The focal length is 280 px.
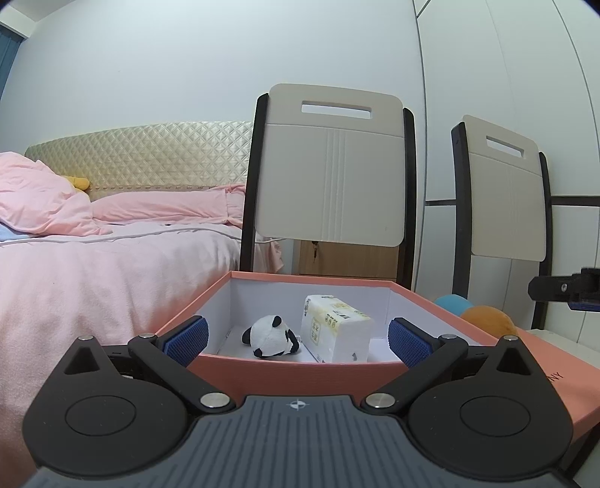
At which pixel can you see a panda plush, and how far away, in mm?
[268,337], 382 mm

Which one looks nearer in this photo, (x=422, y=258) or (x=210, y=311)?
(x=210, y=311)

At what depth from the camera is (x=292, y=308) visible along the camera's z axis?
510 mm

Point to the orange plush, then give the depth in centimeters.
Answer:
(486, 319), 31.0 centimeters

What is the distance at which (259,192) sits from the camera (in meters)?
0.544

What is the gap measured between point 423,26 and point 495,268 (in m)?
1.511

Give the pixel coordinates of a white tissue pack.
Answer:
(336, 329)

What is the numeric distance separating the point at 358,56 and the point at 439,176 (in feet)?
2.721

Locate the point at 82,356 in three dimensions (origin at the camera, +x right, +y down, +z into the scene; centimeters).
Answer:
(-7.5, 3.7, 7.1)

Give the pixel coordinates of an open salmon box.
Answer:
[285, 370]

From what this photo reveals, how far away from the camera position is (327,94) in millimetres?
542

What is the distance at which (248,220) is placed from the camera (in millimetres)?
540

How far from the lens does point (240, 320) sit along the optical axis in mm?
508

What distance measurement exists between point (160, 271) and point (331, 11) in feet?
6.046

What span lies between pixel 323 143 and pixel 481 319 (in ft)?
1.425

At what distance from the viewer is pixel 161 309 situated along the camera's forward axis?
245 mm

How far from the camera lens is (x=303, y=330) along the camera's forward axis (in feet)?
1.568

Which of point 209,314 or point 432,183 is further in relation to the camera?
point 432,183

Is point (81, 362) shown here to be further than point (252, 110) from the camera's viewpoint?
No

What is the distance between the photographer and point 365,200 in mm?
542

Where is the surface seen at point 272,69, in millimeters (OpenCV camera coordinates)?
(-136, -996, 1299)
